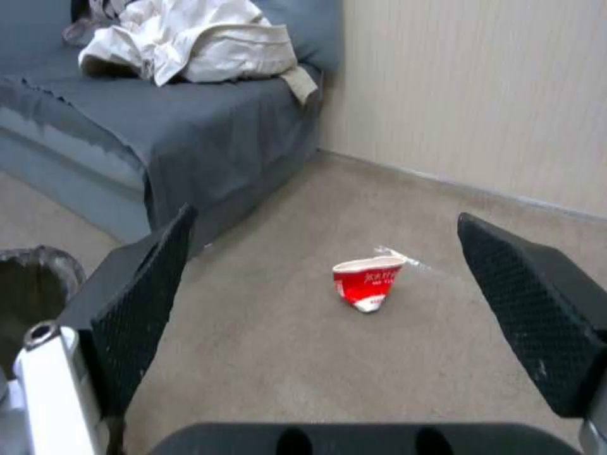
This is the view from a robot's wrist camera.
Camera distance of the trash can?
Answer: About 38 cm.
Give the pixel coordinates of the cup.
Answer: (366, 282)
